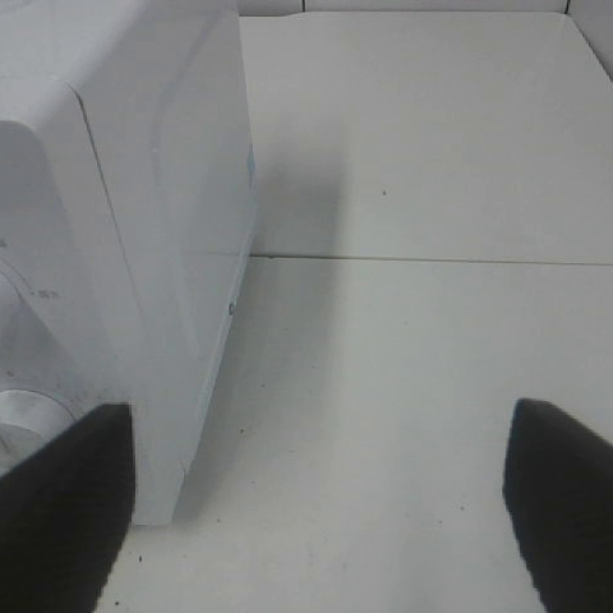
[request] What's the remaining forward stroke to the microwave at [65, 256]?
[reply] Close to 11.2 cm.
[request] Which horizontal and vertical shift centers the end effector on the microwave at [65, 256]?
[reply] About 8.6 cm left and 0.1 cm up.
